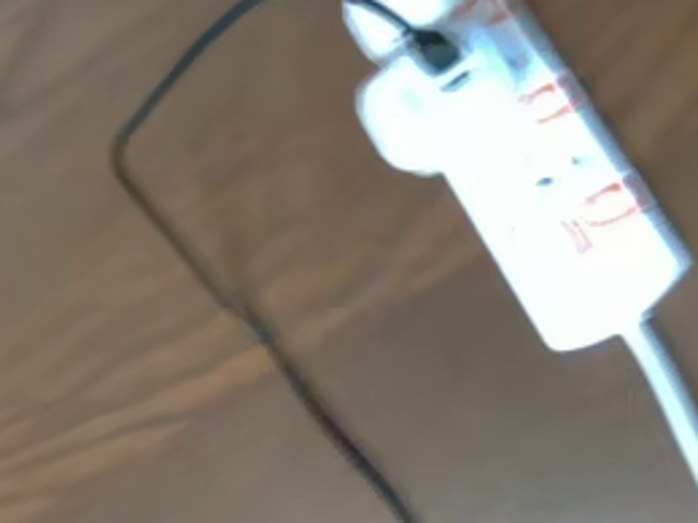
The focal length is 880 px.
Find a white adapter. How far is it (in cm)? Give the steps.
Pixel: (491, 125)
Endpoints: (522, 301), (657, 207)
Apparent size = sqrt((657 - 522)**2 + (301 - 207)**2) = 165 px
Real size ~ 7.1 cm
Depth = focal length * real size / apparent size = 880 * 7.1 / 165 = 37.9 cm
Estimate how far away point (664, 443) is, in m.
0.386
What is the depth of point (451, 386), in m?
0.429
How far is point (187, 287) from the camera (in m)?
0.500
